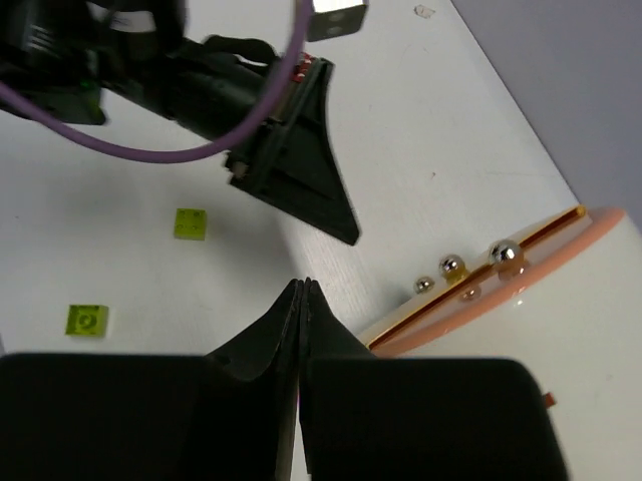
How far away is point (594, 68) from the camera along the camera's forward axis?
440 millimetres

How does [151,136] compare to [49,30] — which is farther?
[151,136]

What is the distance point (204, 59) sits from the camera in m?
0.25

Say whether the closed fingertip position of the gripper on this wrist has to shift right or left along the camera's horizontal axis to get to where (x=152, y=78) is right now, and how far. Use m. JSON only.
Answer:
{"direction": "left", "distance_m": 0.100}

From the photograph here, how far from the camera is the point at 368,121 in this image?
1.713 ft

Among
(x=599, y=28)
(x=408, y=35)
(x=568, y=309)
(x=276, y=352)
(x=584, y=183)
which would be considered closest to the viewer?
(x=276, y=352)

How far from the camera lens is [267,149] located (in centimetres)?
24.7

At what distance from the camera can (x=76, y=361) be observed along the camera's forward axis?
3.4cm

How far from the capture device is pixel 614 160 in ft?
1.51

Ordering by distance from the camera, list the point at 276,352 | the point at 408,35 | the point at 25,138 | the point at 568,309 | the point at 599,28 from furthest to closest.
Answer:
the point at 408,35 > the point at 25,138 > the point at 599,28 > the point at 568,309 > the point at 276,352

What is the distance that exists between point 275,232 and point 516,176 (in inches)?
12.97

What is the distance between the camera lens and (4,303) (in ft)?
1.37

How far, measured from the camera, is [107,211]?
1.492ft

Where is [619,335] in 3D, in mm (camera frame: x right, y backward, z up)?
(163, -212, -49)

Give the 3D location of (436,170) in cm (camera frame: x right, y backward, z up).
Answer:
(15.1, -51.3, 9.9)

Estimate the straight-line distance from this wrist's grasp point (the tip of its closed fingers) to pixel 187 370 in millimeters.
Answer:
116

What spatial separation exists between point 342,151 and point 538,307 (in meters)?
0.34

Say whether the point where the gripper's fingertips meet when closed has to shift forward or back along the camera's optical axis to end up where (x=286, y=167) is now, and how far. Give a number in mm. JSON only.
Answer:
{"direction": "forward", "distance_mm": 105}

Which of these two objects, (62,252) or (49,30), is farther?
(62,252)

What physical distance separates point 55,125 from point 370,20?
47.5 centimetres

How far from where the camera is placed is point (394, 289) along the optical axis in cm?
46.5

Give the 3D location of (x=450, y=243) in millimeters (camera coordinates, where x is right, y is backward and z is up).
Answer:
(161, -488, 4)

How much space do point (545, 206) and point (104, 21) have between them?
51.8 centimetres

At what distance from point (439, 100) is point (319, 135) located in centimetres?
35.3

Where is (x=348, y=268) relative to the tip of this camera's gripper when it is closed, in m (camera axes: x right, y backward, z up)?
(0.039, -0.317, -0.009)

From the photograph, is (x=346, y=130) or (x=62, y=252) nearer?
(x=62, y=252)

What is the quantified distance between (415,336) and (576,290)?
9.2cm
